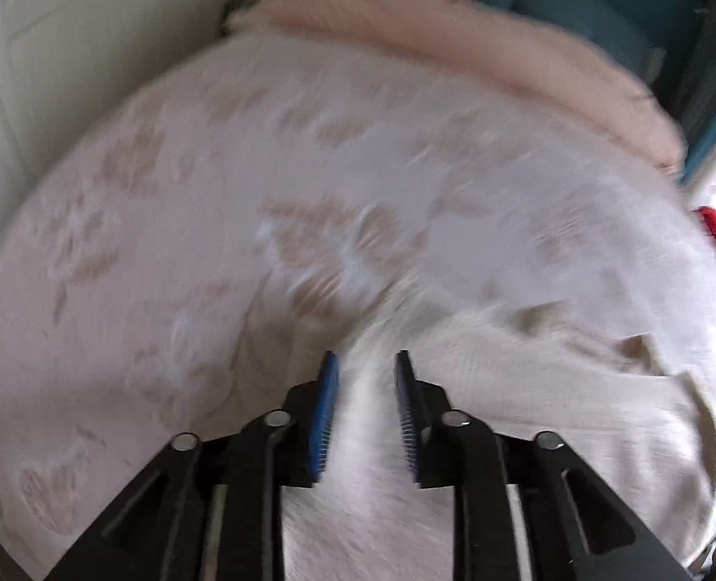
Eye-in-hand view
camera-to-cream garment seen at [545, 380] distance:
19.9 cm.
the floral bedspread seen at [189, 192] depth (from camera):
24.0 cm.
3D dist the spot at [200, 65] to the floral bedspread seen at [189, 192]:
38.3 cm.
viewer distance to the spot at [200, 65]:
40.3 cm.
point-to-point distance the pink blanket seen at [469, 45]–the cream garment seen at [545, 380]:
78.0 cm.
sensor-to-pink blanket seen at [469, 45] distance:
56.4 cm.
